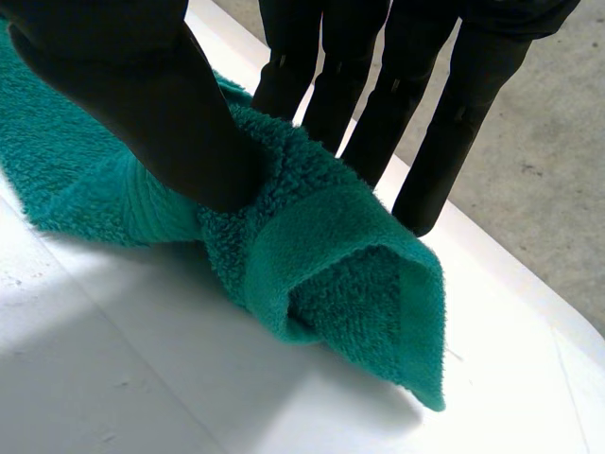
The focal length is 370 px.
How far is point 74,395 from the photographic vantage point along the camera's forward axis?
106 mm

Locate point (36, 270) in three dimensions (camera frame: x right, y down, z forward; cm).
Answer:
(-8.9, 1.6, 12.5)

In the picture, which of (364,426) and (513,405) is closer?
(364,426)

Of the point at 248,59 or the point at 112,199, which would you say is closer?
the point at 112,199

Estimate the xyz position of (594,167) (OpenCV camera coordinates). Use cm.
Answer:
(39.8, -7.6, 49.7)

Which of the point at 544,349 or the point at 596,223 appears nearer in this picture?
the point at 544,349

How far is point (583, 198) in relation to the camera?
1.682 ft

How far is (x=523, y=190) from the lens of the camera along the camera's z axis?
0.550 m

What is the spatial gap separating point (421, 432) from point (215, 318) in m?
0.109

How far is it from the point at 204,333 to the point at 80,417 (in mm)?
49

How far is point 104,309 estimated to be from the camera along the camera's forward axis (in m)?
0.128

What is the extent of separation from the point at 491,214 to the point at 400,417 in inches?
19.48

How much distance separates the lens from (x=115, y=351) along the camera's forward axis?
120 mm

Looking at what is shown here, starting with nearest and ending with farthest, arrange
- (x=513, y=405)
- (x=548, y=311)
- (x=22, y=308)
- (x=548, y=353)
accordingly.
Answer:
(x=22, y=308)
(x=513, y=405)
(x=548, y=353)
(x=548, y=311)

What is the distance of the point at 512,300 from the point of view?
0.409 meters

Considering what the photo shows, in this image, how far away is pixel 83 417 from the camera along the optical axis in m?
0.103

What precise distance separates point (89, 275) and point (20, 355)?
0.035m

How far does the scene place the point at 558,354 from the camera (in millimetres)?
364

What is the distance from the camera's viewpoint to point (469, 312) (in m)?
0.313

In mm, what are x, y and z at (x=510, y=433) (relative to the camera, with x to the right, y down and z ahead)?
(123, 122, 215)

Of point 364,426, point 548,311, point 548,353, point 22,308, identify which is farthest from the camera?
point 548,311

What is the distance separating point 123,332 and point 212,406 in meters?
0.039

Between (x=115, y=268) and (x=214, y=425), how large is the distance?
0.227 feet
